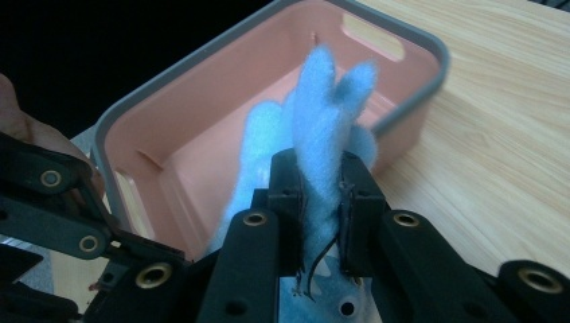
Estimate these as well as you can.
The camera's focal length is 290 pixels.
the spot at (x=330, y=292) vs the pink bin seen at (x=269, y=41) nearer: the spot at (x=330, y=292)
distance camera to the spot at (x=358, y=76): 4.2in
est. distance the pink bin seen at (x=269, y=41) to the spot at (x=434, y=72): 7.1in
measured depth of the spot at (x=359, y=37): 11.6in
the spot at (x=287, y=78) vs the spot at (x=434, y=72) nearer: the spot at (x=434, y=72)
